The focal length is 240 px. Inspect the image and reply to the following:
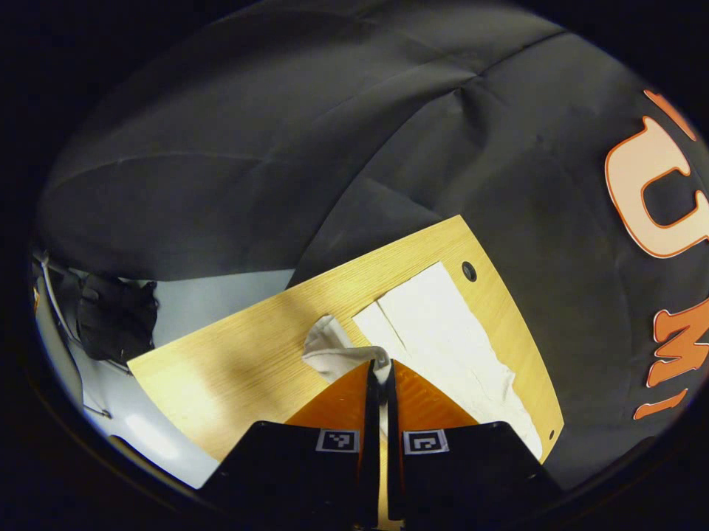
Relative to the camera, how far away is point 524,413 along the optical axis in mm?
368

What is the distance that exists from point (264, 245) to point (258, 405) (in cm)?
63.3

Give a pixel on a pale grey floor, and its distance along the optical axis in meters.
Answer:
[205, 295], 0.819 meters

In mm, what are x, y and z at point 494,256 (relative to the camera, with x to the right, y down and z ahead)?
(395, -32, 585)

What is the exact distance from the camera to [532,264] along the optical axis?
0.494 m

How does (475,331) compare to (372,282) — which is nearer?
(372,282)

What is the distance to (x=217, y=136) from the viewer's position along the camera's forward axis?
11.75 inches

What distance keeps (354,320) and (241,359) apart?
6.17 inches

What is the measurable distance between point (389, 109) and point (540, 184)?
15.09 inches

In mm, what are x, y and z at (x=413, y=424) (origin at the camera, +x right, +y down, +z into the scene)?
(21, 72, 72)

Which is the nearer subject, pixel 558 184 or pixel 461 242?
pixel 558 184

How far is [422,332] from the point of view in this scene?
13.80 inches

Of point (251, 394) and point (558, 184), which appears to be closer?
point (251, 394)

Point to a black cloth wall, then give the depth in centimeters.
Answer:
(242, 147), 34.5 centimeters

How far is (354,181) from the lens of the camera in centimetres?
52.8

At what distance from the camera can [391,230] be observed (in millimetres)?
677

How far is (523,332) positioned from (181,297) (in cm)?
122.1

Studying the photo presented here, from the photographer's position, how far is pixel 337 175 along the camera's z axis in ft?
1.689

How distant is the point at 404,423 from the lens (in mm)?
73
